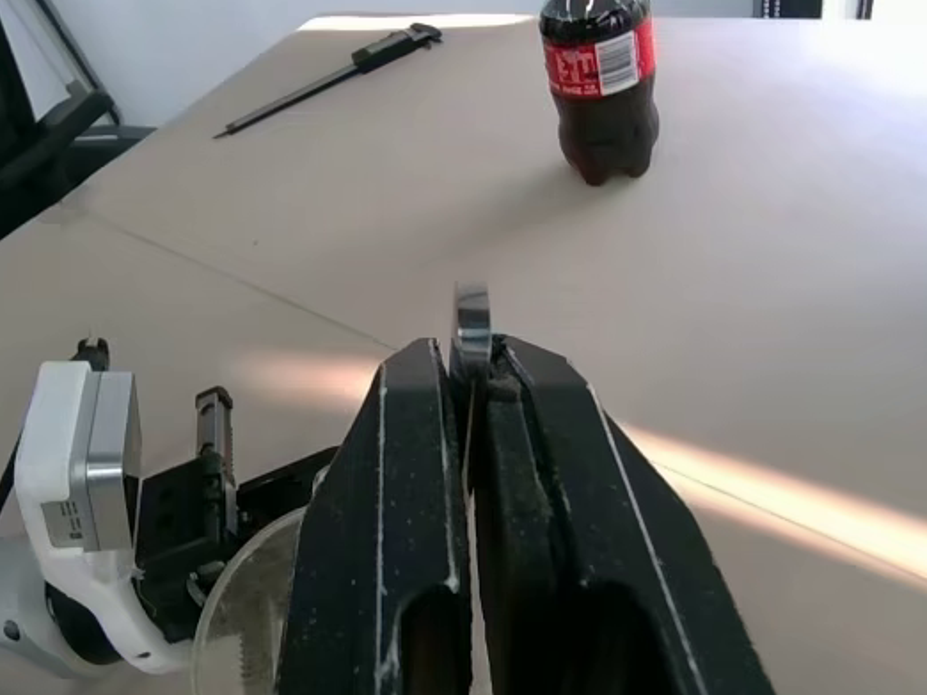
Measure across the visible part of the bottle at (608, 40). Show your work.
Physical size ≈ 5.5 cm
Opposite edges: (544, 52), (653, 33)
Size in pixels = √((653 − 544)² + (52 − 33)²) = 111 px
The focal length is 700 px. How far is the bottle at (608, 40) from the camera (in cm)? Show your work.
Distance = focal length × physical size ÷ size in pixels = 700 × 5.5 ÷ 111 = 34.7 cm
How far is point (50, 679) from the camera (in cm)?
24.1
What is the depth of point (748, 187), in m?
0.375
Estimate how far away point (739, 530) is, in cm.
24.8
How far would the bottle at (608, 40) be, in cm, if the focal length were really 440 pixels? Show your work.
Distance = focal length × physical size ÷ size in pixels = 440 × 5.5 ÷ 111 = 21.8 cm
